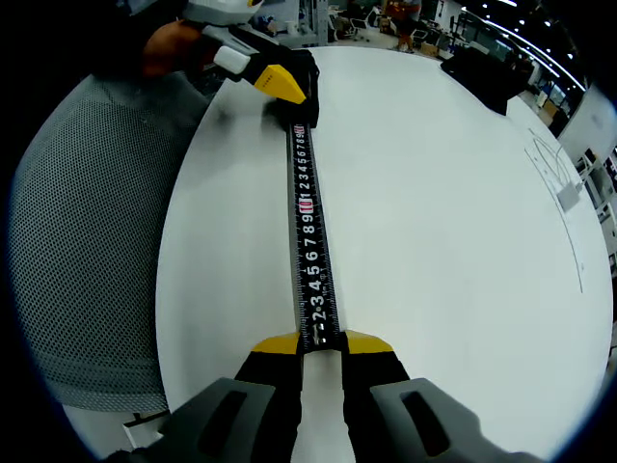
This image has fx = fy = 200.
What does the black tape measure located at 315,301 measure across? 2.3 centimetres
